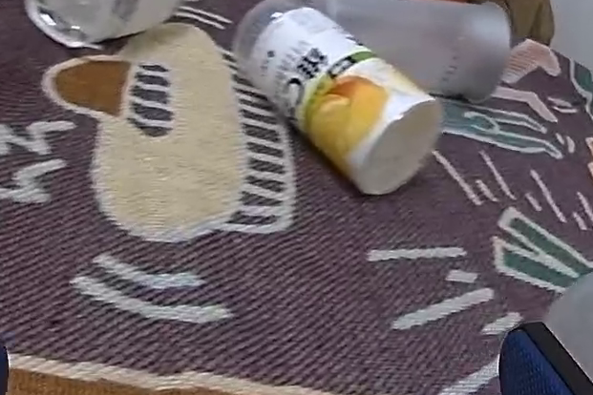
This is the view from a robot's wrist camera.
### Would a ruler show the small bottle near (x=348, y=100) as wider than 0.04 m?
Yes.

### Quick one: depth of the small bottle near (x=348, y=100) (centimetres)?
Roughly 29.9 cm.

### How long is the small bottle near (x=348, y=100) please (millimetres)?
Roughly 139 mm.

